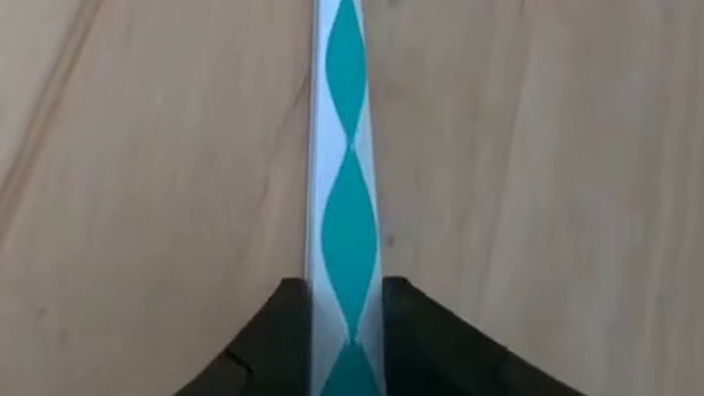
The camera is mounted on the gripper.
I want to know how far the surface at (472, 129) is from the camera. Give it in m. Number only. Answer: 0.107
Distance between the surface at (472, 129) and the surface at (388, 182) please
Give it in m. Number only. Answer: 0.019
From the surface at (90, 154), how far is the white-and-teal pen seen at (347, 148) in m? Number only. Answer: 0.045
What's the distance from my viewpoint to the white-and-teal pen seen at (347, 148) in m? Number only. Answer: 0.101
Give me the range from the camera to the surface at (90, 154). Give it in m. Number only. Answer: 0.096
